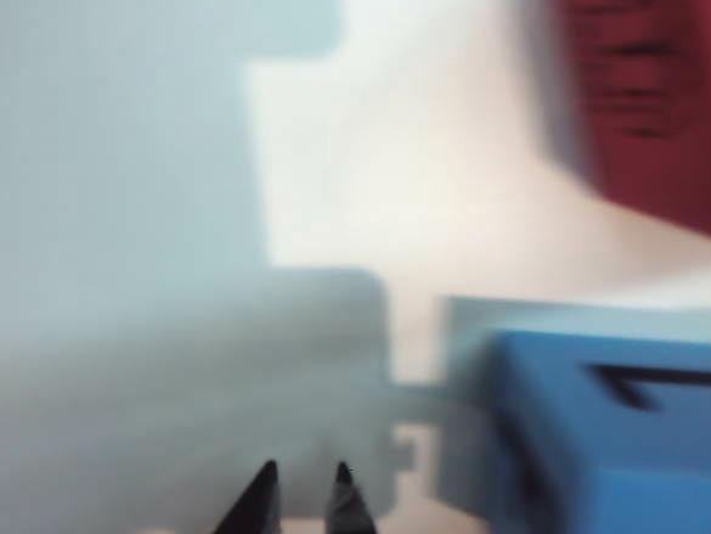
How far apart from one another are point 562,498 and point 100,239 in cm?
10.1

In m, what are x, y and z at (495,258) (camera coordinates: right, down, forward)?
(0.030, -0.002, 0.120)

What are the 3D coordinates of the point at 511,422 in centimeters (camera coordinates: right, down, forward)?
(3.1, 3.1, 10.9)

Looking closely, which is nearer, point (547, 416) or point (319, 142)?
point (547, 416)

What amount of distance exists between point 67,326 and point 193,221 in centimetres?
3.8

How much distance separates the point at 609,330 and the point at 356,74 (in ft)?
0.258

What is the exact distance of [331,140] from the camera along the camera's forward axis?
11.3cm

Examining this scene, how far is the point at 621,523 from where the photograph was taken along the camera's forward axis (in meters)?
0.076

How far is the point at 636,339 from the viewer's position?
123mm

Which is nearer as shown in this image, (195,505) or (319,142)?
(319,142)

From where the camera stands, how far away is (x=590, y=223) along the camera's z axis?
0.386ft

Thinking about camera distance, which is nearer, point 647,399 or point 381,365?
point 647,399

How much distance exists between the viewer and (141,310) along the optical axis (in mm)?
123

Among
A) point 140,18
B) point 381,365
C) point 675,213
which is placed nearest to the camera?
point 675,213

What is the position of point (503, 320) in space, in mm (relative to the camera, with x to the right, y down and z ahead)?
(33, 12, 124)

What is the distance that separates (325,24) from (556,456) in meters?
0.087

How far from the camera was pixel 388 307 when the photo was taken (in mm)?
123

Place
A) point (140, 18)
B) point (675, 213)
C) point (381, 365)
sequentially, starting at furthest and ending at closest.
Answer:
point (381, 365) → point (140, 18) → point (675, 213)

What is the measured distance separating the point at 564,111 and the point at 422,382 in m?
0.066

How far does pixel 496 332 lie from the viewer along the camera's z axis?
0.408 ft

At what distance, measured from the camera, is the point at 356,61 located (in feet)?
0.357

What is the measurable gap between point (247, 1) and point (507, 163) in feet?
0.198

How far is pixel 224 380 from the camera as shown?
0.418 feet
